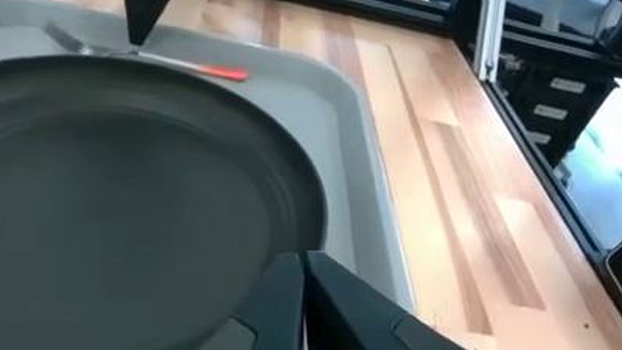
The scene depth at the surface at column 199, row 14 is 540 millimetres.
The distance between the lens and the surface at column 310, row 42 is 554 millimetres.
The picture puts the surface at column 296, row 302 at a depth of 79 millimetres.
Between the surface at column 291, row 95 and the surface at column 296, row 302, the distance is 381 millimetres.
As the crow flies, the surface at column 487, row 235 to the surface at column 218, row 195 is 191 millimetres.
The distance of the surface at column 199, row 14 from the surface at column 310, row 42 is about 124 millimetres.
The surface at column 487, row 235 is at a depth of 366 millimetres.
